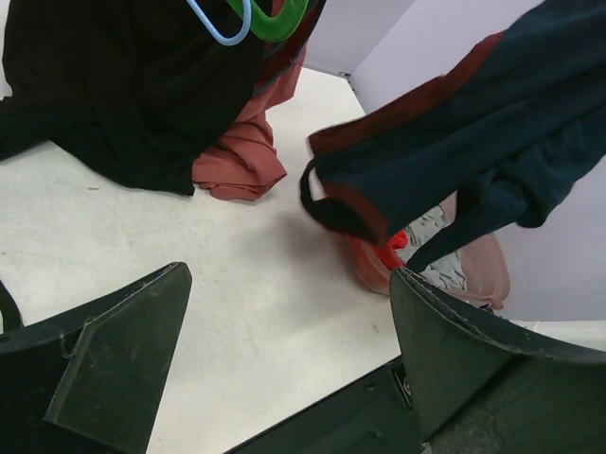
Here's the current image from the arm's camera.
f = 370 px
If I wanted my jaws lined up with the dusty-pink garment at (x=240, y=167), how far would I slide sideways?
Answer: Left 9.1cm
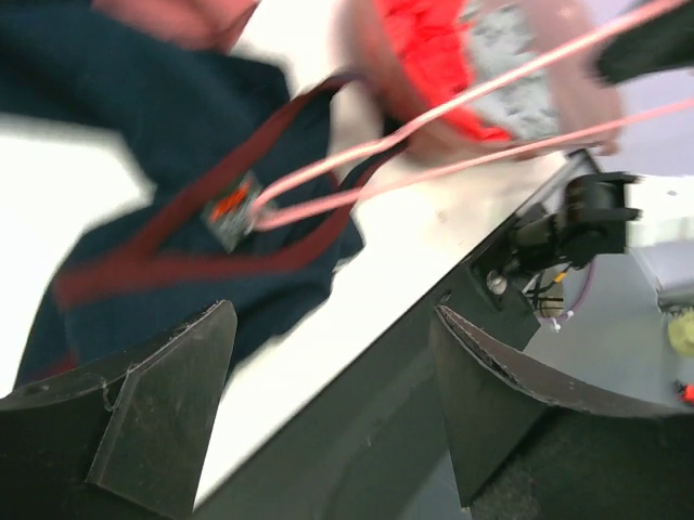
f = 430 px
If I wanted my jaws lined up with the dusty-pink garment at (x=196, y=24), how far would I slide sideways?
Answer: Left 13.0cm
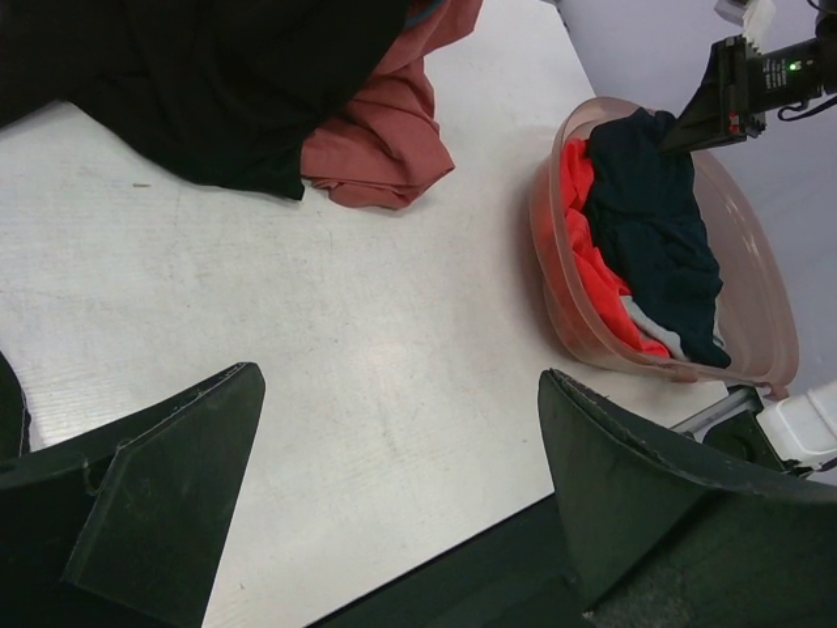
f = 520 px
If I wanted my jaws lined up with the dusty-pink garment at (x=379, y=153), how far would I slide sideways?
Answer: Left 3.3cm
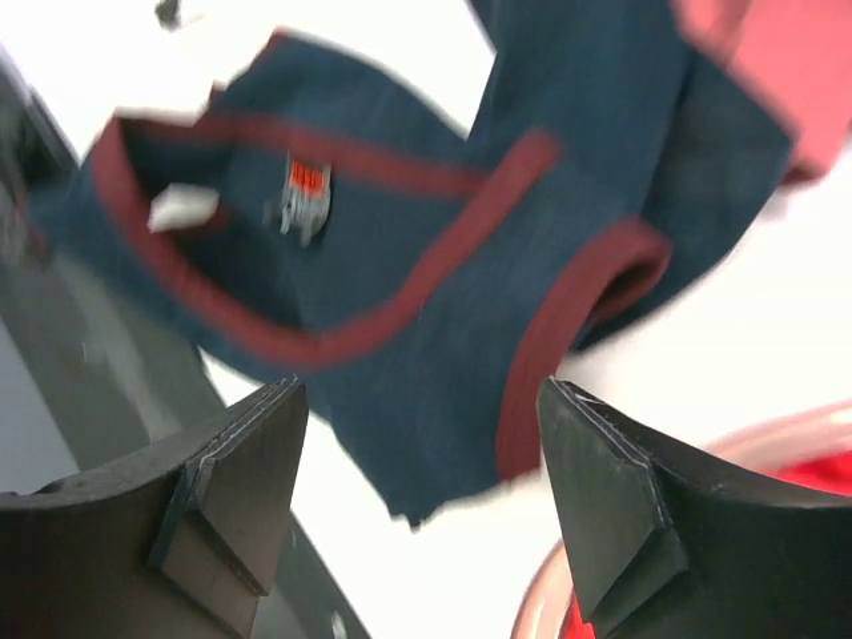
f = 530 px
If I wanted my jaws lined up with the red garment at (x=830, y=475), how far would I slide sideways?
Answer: Right 15.1cm
